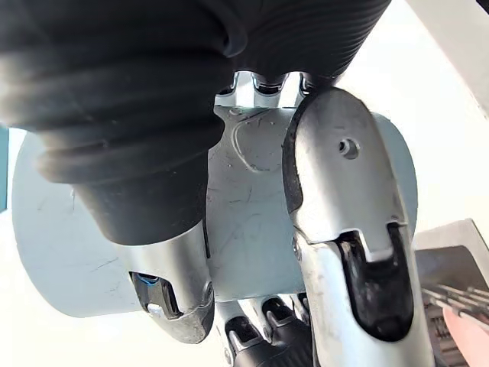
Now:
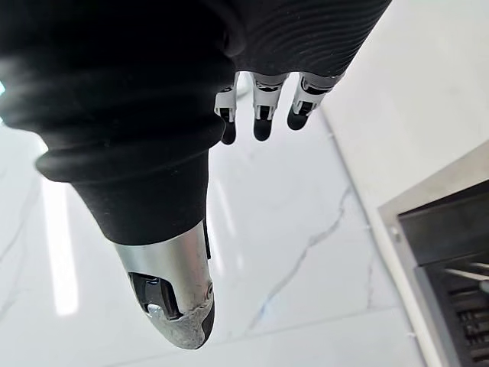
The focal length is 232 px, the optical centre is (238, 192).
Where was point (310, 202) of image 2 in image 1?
hidden
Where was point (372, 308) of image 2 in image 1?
hidden
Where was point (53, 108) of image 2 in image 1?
on the gripper
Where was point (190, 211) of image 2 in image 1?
on the gripper
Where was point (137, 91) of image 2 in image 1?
on the gripper
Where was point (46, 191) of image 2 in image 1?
hidden
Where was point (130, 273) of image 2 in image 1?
on the gripper
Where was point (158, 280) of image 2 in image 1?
on the gripper
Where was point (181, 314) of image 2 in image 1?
on the gripper
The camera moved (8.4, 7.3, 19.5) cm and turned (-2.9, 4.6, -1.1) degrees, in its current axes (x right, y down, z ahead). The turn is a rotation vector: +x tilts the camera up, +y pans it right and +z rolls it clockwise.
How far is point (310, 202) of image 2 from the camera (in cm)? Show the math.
Same point in image 1: hidden, so can't triangulate
Depth by eye ≈ 50.7 cm
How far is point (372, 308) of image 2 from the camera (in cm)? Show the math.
Same point in image 1: hidden, so can't triangulate
Depth by eye ≈ 43.6 cm
